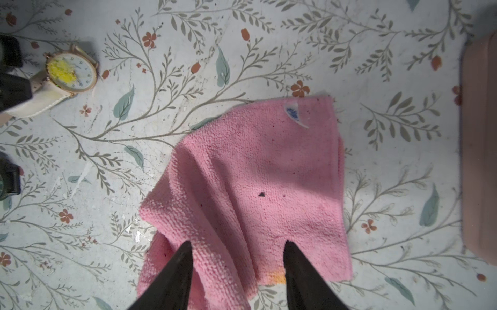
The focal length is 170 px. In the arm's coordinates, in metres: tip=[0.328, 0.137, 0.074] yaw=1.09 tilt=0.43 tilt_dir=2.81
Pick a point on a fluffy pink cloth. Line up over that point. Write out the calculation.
Fluffy pink cloth: at (254, 153)
Going straight down, the gripper lands at: (246, 209)
Error right in the image ≈ 0.007 m
Error up in the image ≈ 0.048 m
Image right, in the arm's axes = (cos(yaw), sin(yaw)) = (cos(1.09), sin(1.09)) = (0.462, 0.887)
Image up, in the arm's axes = (-sin(yaw), cos(yaw)) = (-0.887, 0.462)
Move = error right * image right + error up * image up = 0.007 * (0.462, 0.887) + 0.048 * (-0.887, 0.462) = (-0.039, 0.028) m
New position = tip + move = (0.328, 0.137) + (-0.039, 0.028) = (0.289, 0.165) m
Length of the move = sqrt((-0.039)^2 + 0.028^2) = 0.048 m
Already lined up (within 0.02 m)? 0.048 >= 0.02, so no
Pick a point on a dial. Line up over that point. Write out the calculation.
Dial: at (85, 72)
Going straight down, the gripper lands at: (246, 209)
Error right in the image ≈ -0.140 m
Error up in the image ≈ 0.112 m
Image right, in the arm's axes = (cos(yaw), sin(yaw)) = (cos(1.09), sin(1.09)) = (0.462, 0.887)
Image up, in the arm's axes = (-sin(yaw), cos(yaw)) = (-0.887, 0.462)
Move = error right * image right + error up * image up = -0.140 * (0.462, 0.887) + 0.112 * (-0.887, 0.462) = (-0.164, -0.072) m
New position = tip + move = (0.328, 0.137) + (-0.164, -0.072) = (0.164, 0.065) m
Length of the move = sqrt((-0.164)^2 + (-0.072)^2) = 0.179 m
Already lined up (within 0.02 m)? 0.179 >= 0.02, so no
